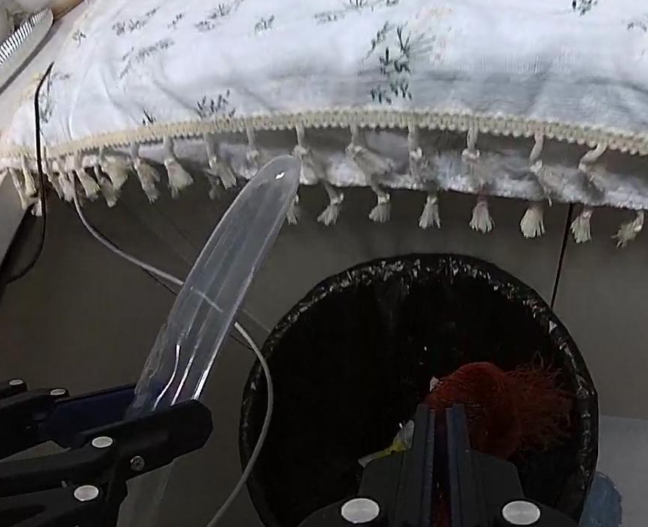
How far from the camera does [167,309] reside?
1.820 feet

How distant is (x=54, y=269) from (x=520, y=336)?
17.04 inches

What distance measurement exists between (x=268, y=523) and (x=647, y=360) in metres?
0.43

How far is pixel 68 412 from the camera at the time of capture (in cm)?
15.2

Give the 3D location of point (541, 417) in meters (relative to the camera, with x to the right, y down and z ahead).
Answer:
(0.073, 0.053, 0.140)

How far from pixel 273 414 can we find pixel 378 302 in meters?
0.13

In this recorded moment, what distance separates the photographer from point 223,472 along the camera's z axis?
2.197 feet

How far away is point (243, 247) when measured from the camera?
195mm

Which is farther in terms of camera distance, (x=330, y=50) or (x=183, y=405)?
(x=330, y=50)

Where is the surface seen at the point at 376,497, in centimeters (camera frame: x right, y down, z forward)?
(0.8, 4.5, 8.2)

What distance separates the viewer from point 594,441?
0.27 meters

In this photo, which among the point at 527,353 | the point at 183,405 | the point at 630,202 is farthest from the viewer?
the point at 527,353

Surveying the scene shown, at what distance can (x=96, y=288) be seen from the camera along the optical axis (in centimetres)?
45.3

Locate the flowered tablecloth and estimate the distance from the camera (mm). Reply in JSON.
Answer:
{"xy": [508, 34], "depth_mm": 175}

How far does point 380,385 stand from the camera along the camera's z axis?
1.626 ft

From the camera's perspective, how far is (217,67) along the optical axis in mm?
244

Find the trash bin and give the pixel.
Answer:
[418, 396]

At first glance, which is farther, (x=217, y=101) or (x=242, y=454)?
(x=242, y=454)

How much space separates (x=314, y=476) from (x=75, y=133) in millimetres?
361
